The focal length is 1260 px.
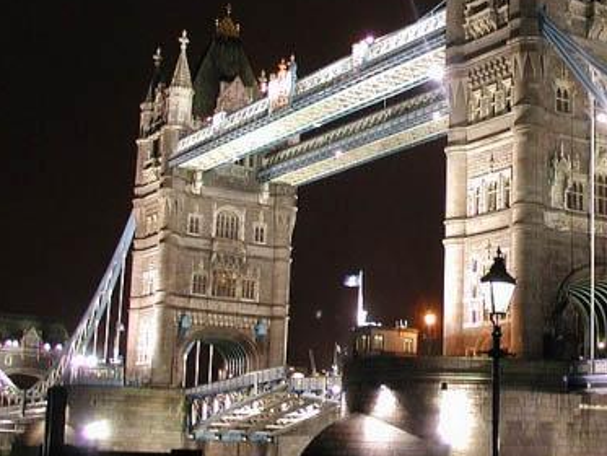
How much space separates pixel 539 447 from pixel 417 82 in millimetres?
21828

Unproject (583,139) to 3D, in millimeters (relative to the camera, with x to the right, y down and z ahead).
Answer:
(11189, -3568, 49503)

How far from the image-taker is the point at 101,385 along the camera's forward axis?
7136 cm

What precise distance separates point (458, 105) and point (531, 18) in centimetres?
505

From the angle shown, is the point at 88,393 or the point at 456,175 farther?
the point at 88,393

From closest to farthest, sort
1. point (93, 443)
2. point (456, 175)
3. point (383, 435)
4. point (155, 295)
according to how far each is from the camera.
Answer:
point (383, 435)
point (456, 175)
point (93, 443)
point (155, 295)

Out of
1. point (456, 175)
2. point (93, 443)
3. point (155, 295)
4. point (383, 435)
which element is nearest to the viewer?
point (383, 435)

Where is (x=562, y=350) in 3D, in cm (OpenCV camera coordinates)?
(960, 458, 4606)

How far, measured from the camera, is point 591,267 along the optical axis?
4517 centimetres

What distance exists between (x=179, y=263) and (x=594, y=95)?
1577 inches

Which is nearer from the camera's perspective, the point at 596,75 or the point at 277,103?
the point at 596,75

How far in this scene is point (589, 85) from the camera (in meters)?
46.4

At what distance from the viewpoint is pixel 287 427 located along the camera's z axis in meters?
53.0

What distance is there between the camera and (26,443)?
3101 inches

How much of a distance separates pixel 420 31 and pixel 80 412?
2796 cm

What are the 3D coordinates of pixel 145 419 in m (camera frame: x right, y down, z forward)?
(-8.51, 10.42, 70.23)

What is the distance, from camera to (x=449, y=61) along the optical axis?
172 feet

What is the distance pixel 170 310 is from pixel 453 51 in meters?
34.6

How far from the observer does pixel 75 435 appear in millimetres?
66526

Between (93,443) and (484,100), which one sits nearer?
(484,100)

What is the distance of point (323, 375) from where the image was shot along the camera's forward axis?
58.1 meters

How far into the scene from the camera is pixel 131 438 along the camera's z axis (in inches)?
2744

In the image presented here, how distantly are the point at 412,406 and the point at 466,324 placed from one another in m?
6.10
